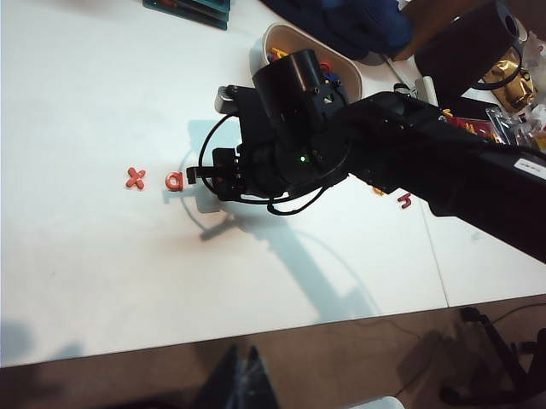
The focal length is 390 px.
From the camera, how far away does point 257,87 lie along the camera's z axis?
0.345m

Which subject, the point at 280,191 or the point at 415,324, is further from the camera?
the point at 415,324

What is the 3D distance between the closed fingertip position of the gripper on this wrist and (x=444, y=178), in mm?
214

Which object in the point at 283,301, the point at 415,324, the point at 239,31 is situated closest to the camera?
the point at 283,301

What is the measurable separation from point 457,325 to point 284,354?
854 millimetres

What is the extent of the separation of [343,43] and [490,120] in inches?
17.33

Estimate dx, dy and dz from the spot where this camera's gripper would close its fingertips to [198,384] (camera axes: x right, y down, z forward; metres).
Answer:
(-0.223, 0.471, 1.010)

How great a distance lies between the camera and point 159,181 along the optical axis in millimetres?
483

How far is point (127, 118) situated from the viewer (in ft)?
1.614

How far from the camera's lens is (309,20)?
68.8 cm

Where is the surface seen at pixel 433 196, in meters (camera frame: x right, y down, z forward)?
(0.107, -0.006, 0.272)

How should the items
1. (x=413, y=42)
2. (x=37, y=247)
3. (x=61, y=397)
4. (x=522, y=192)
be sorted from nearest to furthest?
(x=522, y=192) < (x=37, y=247) < (x=413, y=42) < (x=61, y=397)

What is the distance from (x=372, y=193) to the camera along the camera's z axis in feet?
2.147

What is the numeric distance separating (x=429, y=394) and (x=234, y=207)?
1.347 metres

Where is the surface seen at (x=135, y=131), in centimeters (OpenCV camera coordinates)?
(-18.3, -9.4, 49.0)

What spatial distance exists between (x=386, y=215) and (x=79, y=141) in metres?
0.466

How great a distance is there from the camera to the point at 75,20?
50.4 centimetres

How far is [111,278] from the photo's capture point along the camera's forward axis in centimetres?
41.9

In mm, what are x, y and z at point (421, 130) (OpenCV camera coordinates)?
(101, -53, 276)

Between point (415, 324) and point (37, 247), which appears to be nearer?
point (37, 247)

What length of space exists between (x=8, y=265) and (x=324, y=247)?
381 mm

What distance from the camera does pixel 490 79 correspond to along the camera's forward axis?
38.33 inches

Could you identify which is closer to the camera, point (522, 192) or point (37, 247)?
point (522, 192)

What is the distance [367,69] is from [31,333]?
691 millimetres

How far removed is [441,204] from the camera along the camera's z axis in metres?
0.271

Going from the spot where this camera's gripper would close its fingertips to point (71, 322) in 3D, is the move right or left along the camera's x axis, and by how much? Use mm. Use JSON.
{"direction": "left", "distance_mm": 199}

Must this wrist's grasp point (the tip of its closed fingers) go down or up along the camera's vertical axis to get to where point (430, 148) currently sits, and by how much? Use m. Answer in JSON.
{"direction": "up", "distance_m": 0.077}
